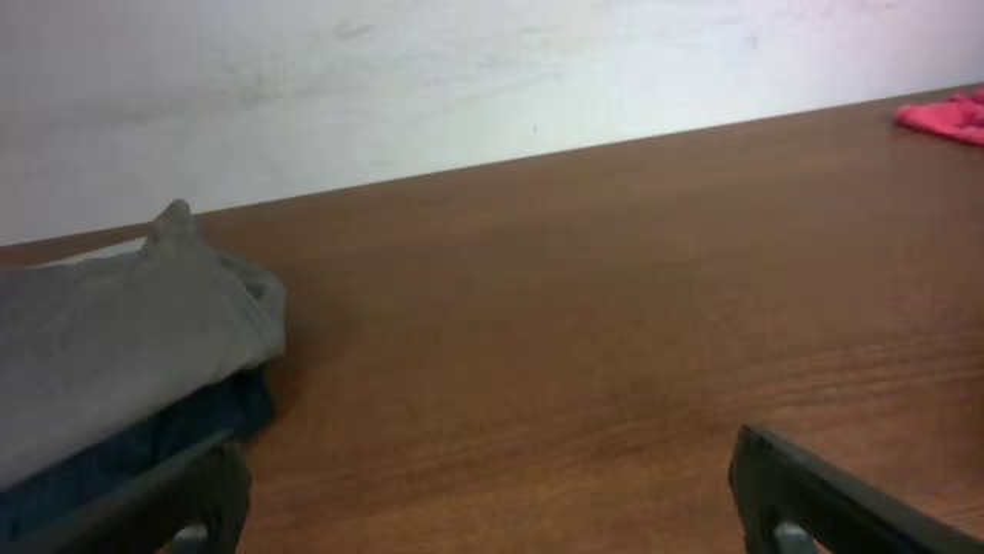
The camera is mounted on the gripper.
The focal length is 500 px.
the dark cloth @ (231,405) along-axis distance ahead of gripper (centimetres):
16.9
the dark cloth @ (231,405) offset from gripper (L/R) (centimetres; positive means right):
-16.1
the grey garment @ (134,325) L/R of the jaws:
left
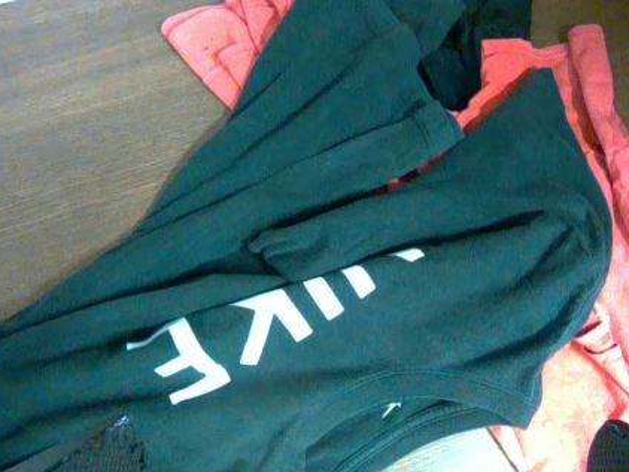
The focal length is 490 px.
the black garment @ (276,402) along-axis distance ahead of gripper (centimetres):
22.1
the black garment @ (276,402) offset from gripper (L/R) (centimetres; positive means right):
-6.8
